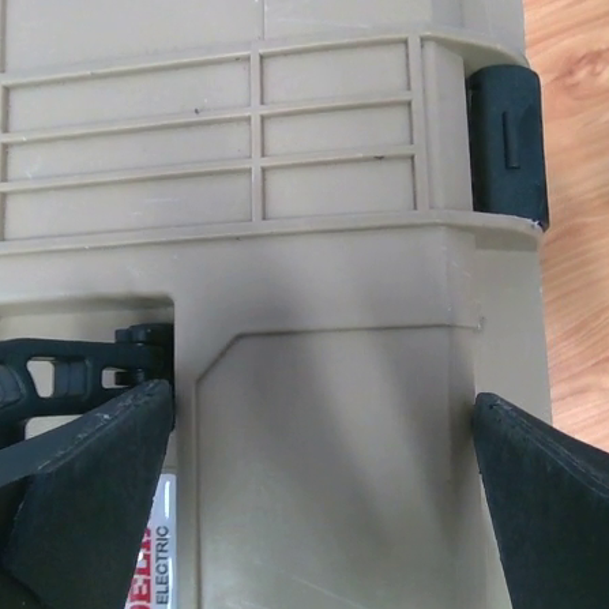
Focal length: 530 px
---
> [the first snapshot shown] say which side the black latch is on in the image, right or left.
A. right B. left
A
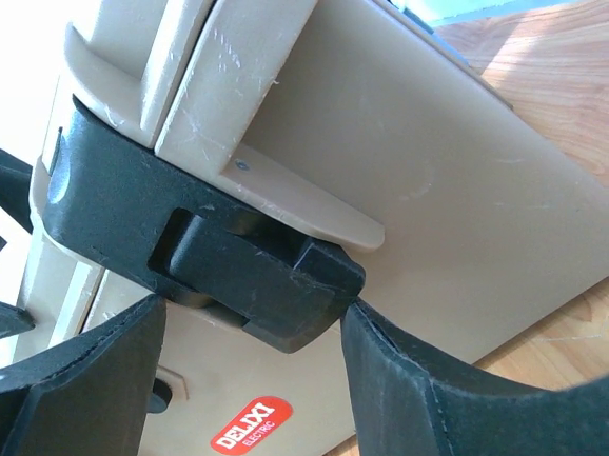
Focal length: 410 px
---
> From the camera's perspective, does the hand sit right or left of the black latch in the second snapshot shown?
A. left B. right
B
